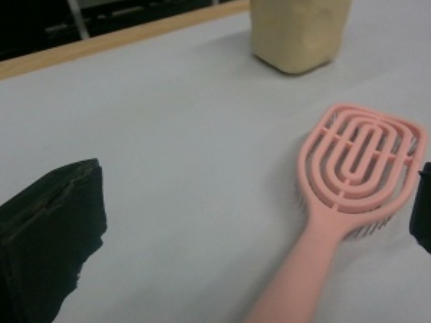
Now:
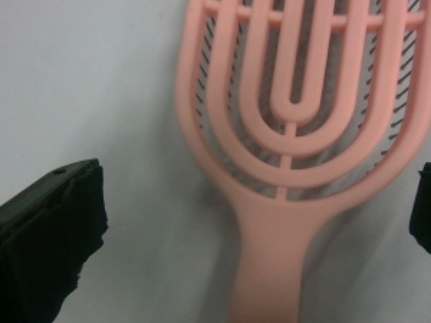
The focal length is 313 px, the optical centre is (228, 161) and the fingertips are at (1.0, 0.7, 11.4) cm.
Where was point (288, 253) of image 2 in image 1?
[332, 233]
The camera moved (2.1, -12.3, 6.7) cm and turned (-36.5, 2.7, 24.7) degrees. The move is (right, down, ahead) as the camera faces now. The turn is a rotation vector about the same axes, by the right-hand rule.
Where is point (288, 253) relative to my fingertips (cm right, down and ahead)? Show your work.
In image 1: (332, 233)
Lens distortion: small
With the camera's turn undone = (332, 233) rotated by (36.5, -2.7, -24.7) degrees = (302, -23)
Shift in y = -23 - 253 = -276 px
Pixels from centre = -23 - 161 = -184 px
Depth = (focal length * move down - pixels from centre * move ahead) / shift = (313 * (-12.3) - (-184) * 6.7) / (-276) = (-3849.9 - (-1232.8)) / (-276) = -2617.1 / (-276) = 9.5 cm
Right of the camera = (x - centre x) * depth / focal length = (288 - 228) * 9.5 / 313 = 1.8 cm
Down from the camera = (y - centre y) * depth / focal length = (253 - 161) * 9.5 / 313 = 2.8 cm
From the fingertips = (right, down, depth) - fingertips = (1.8, 2.8, 9.5) - (1.0, 0.7, 11.4) = (0.8, 2.1, -1.9) cm
If I closed now, would that point be between the fingertips? maybe
